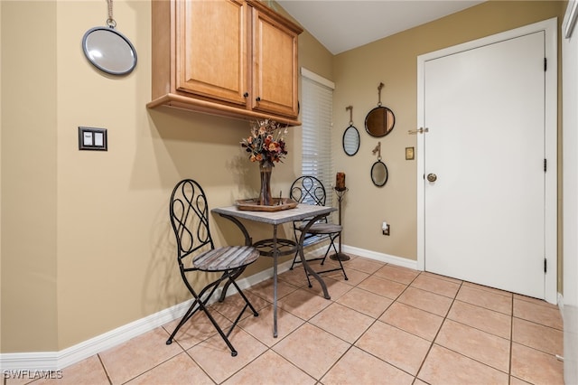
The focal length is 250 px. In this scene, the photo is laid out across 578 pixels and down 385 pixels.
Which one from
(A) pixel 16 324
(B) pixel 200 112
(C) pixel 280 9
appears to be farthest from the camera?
(C) pixel 280 9

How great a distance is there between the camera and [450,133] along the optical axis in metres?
2.47

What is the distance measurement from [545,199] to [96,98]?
130 inches

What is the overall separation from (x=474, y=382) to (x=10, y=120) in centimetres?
272

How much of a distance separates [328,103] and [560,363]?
3.00 metres

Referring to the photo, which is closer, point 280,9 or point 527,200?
point 527,200

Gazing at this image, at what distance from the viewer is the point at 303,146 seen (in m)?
2.97

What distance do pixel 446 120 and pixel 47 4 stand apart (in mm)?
3049

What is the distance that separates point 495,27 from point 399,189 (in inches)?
64.6

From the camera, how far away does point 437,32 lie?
2531 mm

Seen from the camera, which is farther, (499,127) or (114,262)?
(499,127)

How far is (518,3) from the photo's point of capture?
2131 mm

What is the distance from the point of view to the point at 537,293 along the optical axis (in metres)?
2.13

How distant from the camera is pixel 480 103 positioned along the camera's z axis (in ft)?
7.59

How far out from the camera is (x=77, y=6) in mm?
1407

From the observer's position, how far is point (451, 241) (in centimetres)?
253

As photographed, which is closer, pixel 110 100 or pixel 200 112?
pixel 110 100

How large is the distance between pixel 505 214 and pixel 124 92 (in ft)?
10.2

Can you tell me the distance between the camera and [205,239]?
2.02 meters

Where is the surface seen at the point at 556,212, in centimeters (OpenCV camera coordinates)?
(212, 16, 201)

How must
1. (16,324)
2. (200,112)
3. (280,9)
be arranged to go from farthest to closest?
(280,9)
(200,112)
(16,324)

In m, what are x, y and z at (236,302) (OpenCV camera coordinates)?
(-0.43, 0.90, 2.08)

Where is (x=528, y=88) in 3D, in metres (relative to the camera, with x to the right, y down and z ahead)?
(1.98, -0.86, 2.10)
